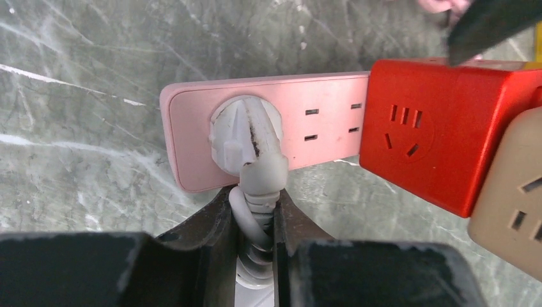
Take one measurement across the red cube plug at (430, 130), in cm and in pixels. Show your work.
Actual size ≈ 5.9 cm
Opposite edges: (363, 122), (499, 140)
Size in pixels = √((499 - 363)² + (140 - 122)²) = 137 px
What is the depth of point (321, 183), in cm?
21.0
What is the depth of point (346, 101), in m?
0.136
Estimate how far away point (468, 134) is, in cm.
10.1
